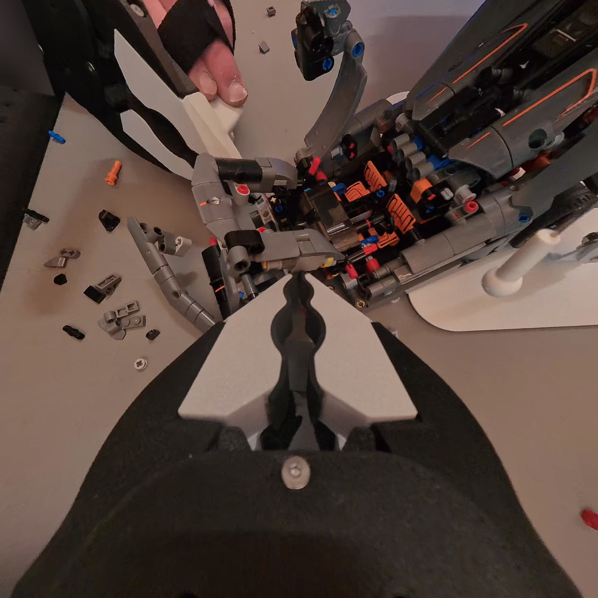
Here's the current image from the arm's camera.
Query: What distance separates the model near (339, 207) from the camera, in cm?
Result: 15.5 cm.
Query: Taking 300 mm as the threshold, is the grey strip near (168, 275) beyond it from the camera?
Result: No.
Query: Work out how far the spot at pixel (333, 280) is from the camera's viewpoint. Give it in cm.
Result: 18.0 cm.
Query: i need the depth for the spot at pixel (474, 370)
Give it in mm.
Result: 165 mm.
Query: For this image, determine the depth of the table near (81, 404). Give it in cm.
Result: 17.6 cm.
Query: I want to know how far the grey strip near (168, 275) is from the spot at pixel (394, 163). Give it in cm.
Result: 16.2 cm.
